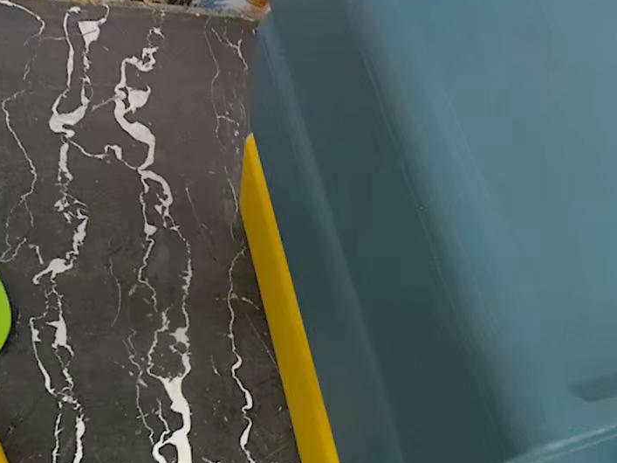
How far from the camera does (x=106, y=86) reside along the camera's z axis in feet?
1.389

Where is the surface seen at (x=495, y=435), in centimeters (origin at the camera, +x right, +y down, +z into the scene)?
(4.2, 4.3, 12.4)

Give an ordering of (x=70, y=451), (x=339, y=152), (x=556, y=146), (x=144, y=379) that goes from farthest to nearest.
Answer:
1. (x=144, y=379)
2. (x=70, y=451)
3. (x=339, y=152)
4. (x=556, y=146)

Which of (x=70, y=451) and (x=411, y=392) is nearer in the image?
(x=411, y=392)

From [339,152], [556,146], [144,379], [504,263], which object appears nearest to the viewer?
[504,263]

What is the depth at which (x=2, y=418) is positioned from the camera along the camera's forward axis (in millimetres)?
308

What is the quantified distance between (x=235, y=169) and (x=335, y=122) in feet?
0.701

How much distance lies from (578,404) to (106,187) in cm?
32.8

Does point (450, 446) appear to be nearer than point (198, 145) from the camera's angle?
Yes

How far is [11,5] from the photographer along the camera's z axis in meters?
0.442

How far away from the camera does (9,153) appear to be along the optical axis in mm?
385

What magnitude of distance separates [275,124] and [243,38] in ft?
0.716

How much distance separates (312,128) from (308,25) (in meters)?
0.033

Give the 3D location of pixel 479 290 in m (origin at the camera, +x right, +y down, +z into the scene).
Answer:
(0.041, 0.013, 0.135)

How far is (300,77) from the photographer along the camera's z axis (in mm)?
235

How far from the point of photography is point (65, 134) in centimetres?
40.0

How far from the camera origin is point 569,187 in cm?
15.5

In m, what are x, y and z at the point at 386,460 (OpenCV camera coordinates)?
(0.027, 0.073, 0.189)

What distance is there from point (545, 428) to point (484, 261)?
0.039 metres

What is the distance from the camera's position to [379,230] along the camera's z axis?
0.177m

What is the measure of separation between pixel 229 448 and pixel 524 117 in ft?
0.766

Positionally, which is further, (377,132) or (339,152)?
(339,152)

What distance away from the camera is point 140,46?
44.6cm
